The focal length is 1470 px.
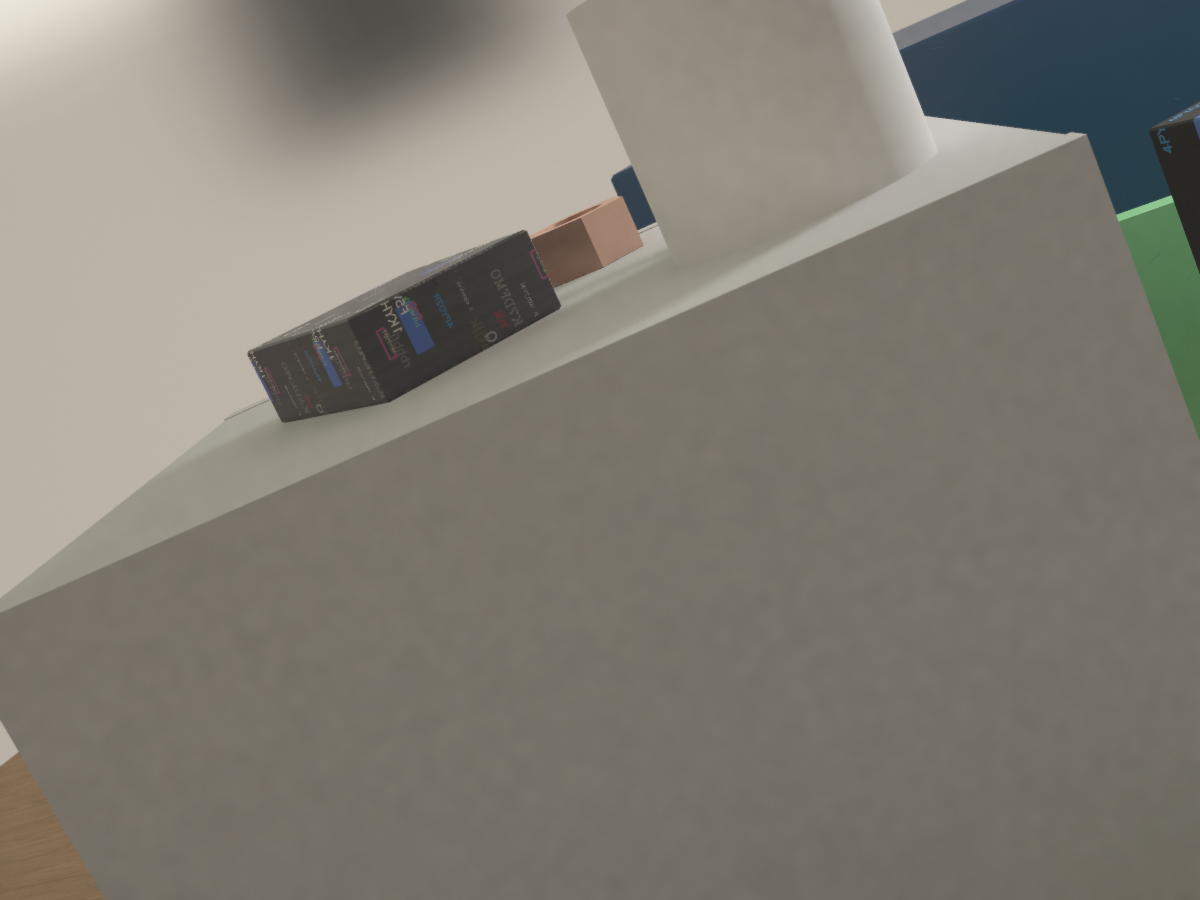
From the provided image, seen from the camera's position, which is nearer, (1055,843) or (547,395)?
(547,395)

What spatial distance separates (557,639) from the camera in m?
0.39

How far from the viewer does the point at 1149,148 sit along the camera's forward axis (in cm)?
152.0

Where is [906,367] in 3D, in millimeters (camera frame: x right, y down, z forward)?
(76, -21, 365)

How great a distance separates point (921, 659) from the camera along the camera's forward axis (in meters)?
0.38

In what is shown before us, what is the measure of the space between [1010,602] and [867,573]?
3.8 centimetres

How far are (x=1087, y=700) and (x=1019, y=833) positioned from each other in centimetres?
4.2

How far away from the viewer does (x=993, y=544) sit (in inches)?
14.77

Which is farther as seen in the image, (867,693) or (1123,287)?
(867,693)

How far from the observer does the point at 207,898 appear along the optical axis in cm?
40.9

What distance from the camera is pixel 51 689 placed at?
39.5cm

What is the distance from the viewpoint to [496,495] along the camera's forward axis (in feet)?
1.24

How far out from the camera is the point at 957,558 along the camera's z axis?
376mm

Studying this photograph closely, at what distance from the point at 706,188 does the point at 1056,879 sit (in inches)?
8.46

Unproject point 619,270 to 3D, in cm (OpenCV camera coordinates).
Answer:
(0.7, -6.3, 51.8)

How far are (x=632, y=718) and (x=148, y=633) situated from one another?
0.428 ft

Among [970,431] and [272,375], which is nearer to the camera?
[970,431]
